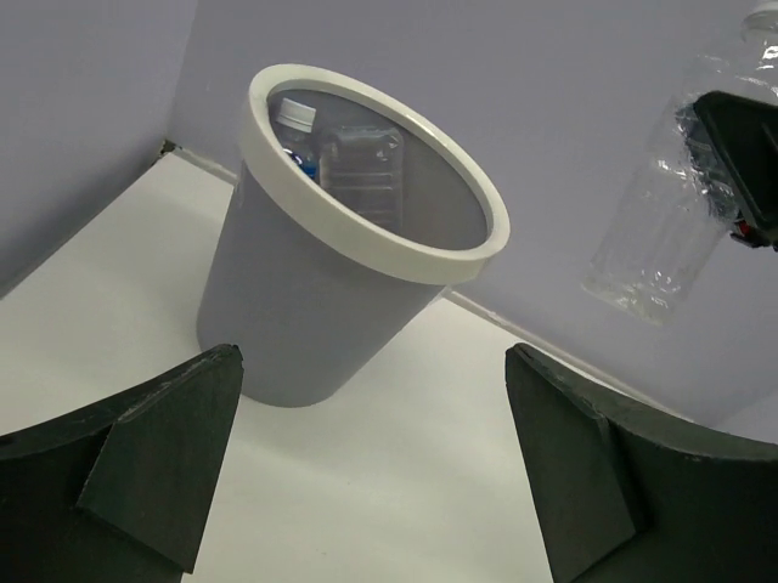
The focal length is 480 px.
Q: If the hand keeps moving straight where it points, how far until the fingertips are level with the bin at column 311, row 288? (in millimeters) Answer in JSON.
A: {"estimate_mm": 159}
Q: Please report the left/right offset of the bin from the gripper. (in millimeters) Answer in JSON. Positive means left.
A: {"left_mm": 57}
